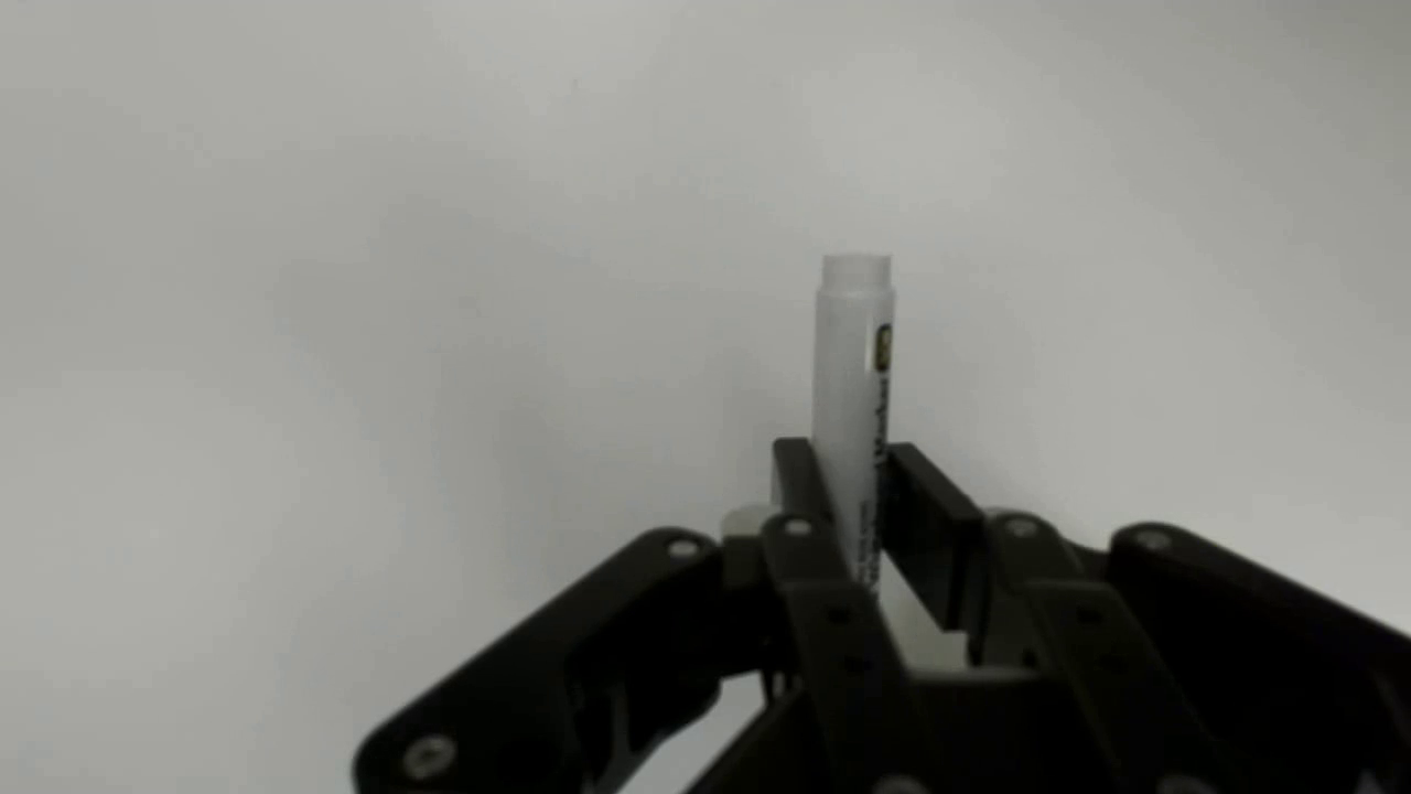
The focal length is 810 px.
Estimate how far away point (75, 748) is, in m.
0.357
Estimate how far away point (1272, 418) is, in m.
0.303
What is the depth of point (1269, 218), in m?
0.299
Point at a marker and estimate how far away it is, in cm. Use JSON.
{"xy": [852, 364], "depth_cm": 16.1}
